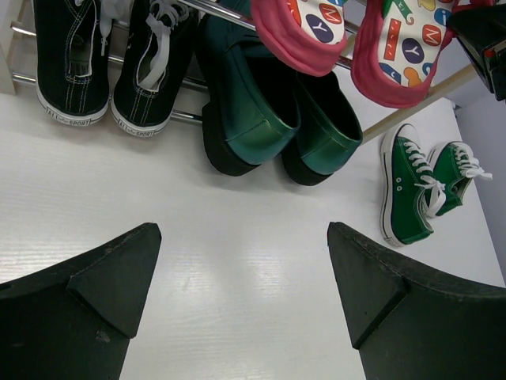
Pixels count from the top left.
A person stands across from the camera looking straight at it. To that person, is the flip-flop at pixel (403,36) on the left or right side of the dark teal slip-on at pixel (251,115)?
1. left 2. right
1.
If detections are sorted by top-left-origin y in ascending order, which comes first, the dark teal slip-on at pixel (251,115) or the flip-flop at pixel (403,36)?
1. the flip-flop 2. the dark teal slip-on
1.
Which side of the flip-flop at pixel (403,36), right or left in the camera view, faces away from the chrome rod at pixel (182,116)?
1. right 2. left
1.
